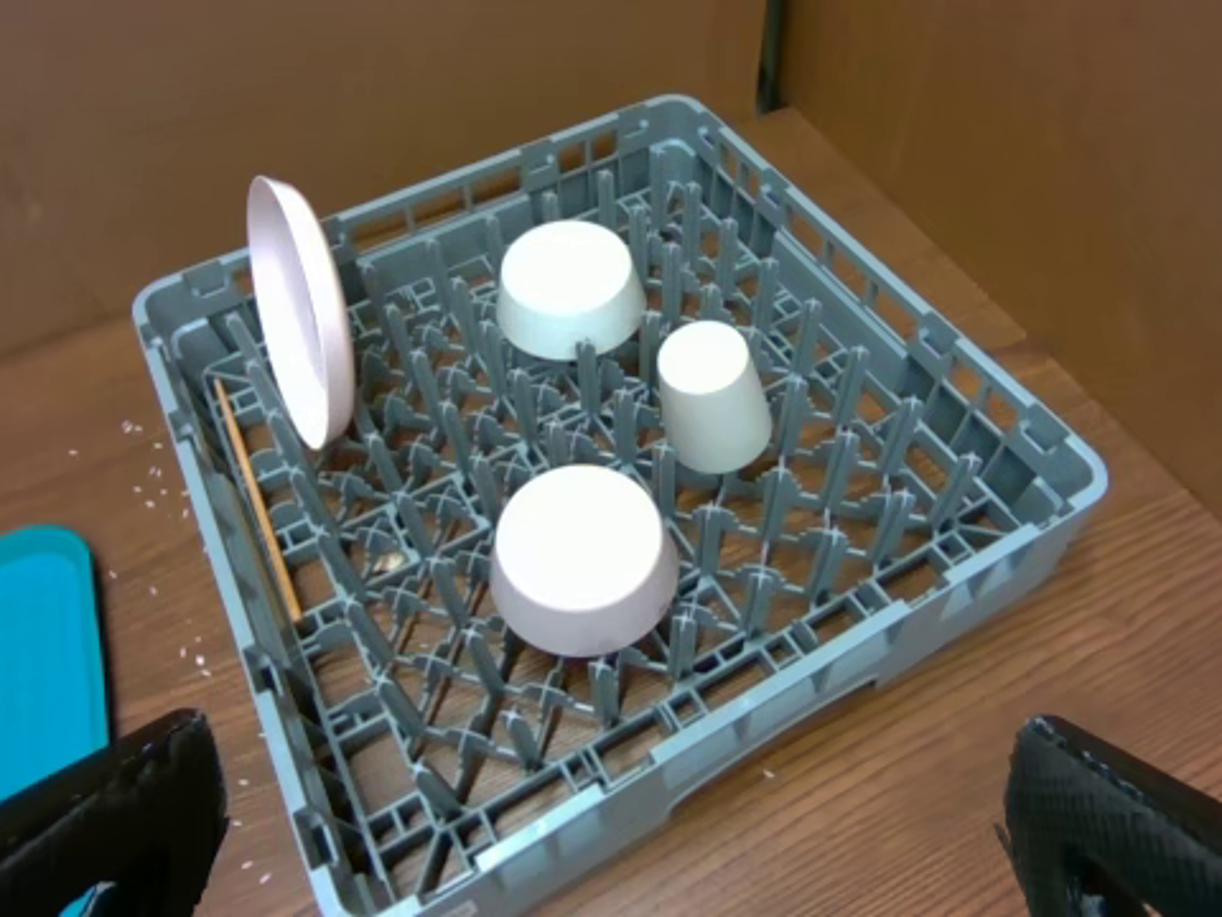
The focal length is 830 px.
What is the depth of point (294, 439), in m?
0.59
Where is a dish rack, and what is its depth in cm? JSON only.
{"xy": [484, 762], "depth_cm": 49.9}
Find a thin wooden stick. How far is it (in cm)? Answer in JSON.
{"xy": [276, 559], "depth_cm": 56.1}
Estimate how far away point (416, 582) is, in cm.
55.1
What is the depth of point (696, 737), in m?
0.41
